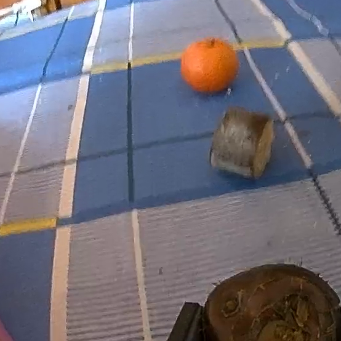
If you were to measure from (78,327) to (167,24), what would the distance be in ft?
0.97

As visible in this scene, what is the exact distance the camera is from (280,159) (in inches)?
7.90

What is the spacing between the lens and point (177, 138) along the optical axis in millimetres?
227

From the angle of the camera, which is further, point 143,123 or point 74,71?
point 74,71

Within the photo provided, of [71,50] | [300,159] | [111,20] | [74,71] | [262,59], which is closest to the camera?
[300,159]

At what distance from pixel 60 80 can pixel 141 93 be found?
3.28 inches

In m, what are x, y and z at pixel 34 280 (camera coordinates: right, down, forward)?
(-0.067, 0.049, 0.167)

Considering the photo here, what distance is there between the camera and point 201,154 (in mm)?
213

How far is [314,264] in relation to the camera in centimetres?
14.8

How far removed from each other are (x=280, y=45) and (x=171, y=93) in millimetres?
109

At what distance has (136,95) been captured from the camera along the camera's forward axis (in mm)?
270

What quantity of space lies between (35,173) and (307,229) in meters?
0.16

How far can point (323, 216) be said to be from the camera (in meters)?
0.17

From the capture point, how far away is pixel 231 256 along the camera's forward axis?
0.525 ft

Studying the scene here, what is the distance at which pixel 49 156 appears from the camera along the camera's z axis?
236 mm

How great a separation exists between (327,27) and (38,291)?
1.051ft

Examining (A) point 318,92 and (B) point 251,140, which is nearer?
(B) point 251,140

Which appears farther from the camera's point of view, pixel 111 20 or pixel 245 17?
pixel 111 20

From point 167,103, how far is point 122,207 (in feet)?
0.31

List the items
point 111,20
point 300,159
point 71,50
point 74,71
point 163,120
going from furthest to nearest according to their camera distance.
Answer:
1. point 111,20
2. point 71,50
3. point 74,71
4. point 163,120
5. point 300,159

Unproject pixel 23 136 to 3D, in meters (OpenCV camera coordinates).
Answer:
(-0.106, -0.026, 0.257)

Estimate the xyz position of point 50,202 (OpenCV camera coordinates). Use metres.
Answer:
(-0.068, 0.016, 0.204)

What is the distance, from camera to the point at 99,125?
251 mm
